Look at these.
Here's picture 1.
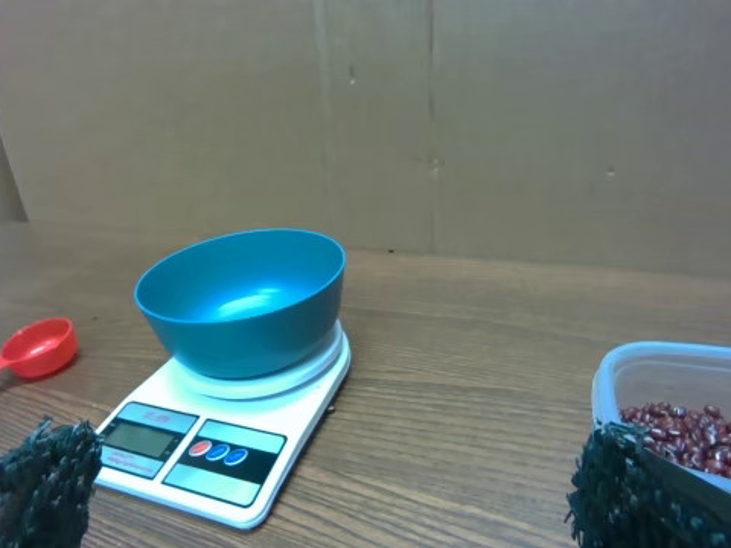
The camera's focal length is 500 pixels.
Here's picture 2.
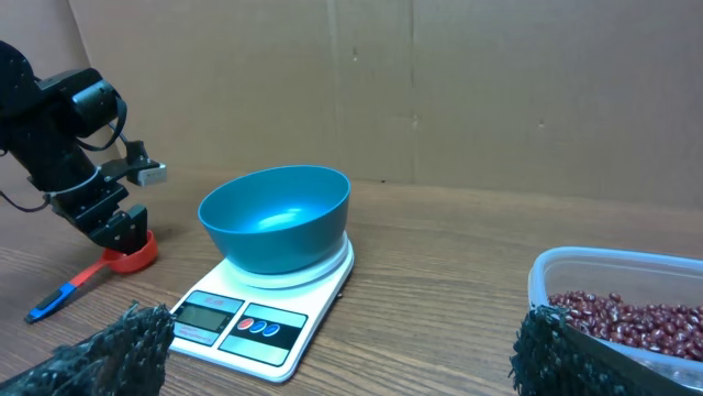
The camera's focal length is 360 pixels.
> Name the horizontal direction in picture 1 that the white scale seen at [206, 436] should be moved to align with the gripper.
right
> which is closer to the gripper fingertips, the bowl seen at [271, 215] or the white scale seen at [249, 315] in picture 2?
white scale
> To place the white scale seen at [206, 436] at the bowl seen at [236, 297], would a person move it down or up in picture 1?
up
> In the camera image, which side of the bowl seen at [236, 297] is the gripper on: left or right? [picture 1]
right
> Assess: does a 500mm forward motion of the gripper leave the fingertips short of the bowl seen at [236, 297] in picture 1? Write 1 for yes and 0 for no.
0
